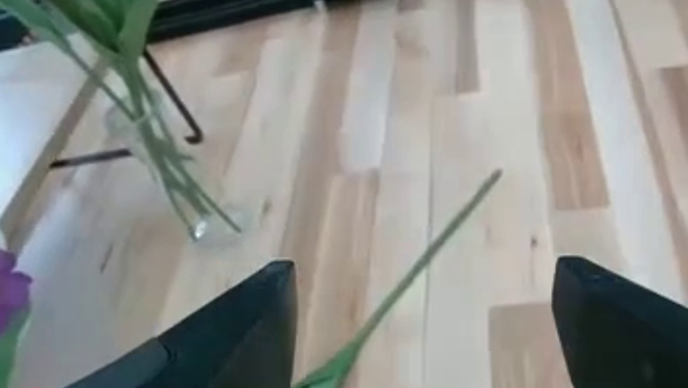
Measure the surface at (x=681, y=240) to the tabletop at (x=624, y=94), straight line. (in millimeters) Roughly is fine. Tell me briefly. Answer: Around 150 mm, point to point.
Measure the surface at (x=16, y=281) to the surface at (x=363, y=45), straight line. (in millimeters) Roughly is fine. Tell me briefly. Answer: Around 511 mm, point to point.
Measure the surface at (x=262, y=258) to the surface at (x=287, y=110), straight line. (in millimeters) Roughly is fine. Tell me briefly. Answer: Around 185 mm, point to point.
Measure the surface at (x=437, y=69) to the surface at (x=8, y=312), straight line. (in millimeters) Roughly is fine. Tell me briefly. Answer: Around 469 mm, point to point.
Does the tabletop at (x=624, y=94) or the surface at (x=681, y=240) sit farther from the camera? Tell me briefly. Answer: The tabletop at (x=624, y=94) is the more distant one.
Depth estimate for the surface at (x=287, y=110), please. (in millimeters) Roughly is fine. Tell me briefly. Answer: Its depth is about 644 mm.
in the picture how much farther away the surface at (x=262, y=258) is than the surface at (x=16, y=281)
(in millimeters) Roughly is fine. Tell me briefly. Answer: About 301 mm.
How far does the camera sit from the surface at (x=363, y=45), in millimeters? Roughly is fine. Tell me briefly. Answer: I'd estimate 676 mm.
